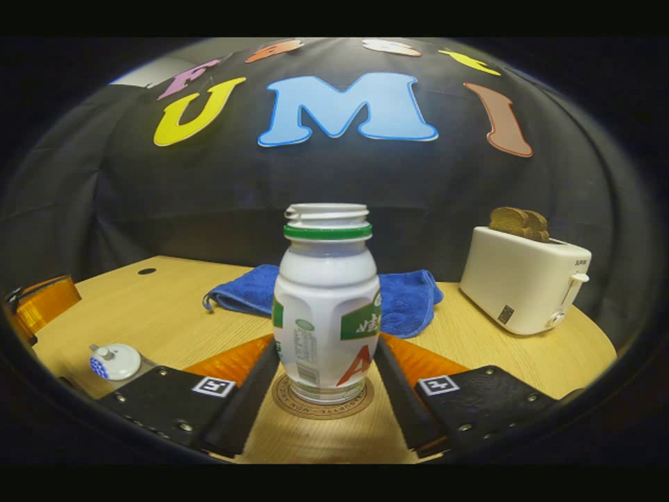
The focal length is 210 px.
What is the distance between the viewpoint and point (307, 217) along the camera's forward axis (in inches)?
3.61

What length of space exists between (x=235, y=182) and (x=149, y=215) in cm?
33.8

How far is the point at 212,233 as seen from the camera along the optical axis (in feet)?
1.638

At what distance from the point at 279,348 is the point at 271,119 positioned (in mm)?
488

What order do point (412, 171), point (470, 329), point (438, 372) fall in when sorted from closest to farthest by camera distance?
point (438, 372) < point (470, 329) < point (412, 171)

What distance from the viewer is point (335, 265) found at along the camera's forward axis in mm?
91

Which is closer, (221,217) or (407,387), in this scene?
(407,387)

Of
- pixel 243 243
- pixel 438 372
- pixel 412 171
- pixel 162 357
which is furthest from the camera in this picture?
pixel 243 243

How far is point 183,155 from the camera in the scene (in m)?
0.419

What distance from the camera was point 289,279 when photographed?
0.313 ft

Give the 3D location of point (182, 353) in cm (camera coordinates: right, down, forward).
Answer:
(-17.3, 13.1, 16.5)

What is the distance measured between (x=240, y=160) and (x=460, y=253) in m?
0.545

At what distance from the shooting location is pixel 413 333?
242 millimetres

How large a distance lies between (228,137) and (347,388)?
0.575 metres

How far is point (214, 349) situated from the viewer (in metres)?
0.187

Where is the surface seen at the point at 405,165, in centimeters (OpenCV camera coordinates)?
(14.1, -18.7, 35.4)

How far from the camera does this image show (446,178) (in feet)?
1.119

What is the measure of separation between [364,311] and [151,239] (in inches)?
28.09

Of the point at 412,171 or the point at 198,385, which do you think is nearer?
the point at 198,385

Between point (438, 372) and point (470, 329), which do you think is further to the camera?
point (470, 329)

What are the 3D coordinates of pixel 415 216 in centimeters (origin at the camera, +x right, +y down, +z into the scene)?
(16.1, -7.9, 38.9)

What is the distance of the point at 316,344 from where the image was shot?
0.095 meters

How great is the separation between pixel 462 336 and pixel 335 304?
0.257m
